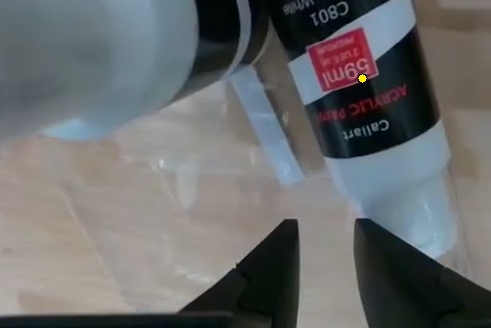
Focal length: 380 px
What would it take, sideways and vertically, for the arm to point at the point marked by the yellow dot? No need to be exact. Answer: Right: 1 centimetre and up: 4 centimetres.
